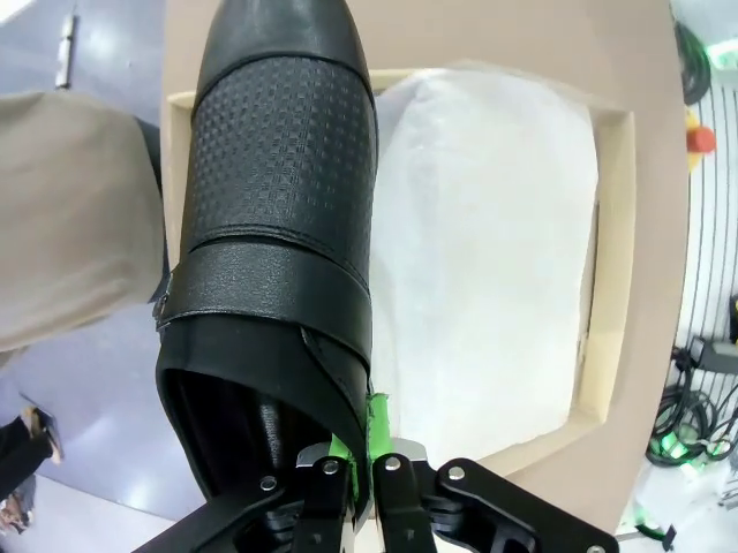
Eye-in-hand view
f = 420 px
Between the surface at (60, 354) and the surface at (431, 120), which is at greater depth?
1. the surface at (431, 120) 2. the surface at (60, 354)
2
Between the surface at (104, 327) and the surface at (25, 309), which is at greater depth?
1. the surface at (25, 309) 2. the surface at (104, 327)
2
Between the surface at (694, 105) and the surface at (28, 131), which is at greater depth?
1. the surface at (694, 105) 2. the surface at (28, 131)
1
Can you tell how far the surface at (549, 198) is from the camera?
1. 6.4 in 2. 13.2 in
2
